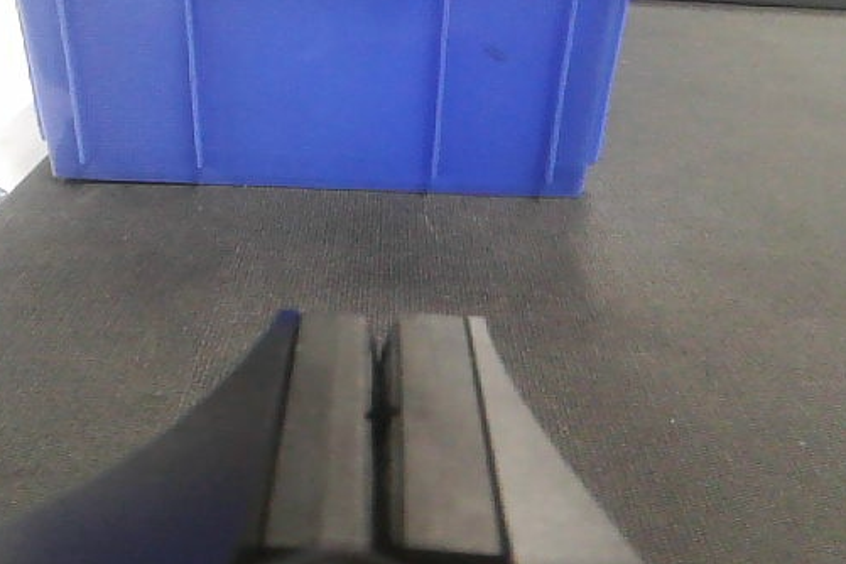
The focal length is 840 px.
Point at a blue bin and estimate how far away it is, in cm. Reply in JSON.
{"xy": [316, 46], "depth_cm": 45.2}
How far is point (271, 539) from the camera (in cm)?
6.7
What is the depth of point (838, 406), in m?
0.329
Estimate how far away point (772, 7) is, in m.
1.008
